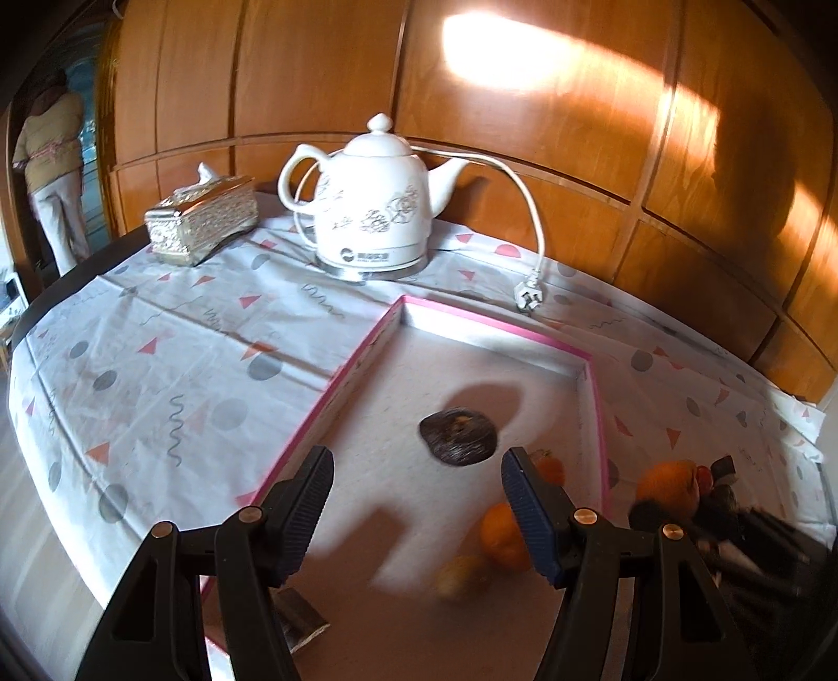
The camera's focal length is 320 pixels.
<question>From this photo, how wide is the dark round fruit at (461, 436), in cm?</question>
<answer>About 4.4 cm across.</answer>
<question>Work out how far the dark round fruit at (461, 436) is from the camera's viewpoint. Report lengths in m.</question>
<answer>Roughly 0.187 m.</answer>
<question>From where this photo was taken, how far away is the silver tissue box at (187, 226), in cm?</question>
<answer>33.4 cm or so.</answer>
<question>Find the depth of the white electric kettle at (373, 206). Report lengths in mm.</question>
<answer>It's roughly 314 mm from the lens.</answer>
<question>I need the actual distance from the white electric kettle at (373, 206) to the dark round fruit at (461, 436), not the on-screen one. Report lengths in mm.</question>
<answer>I'd say 257 mm.</answer>
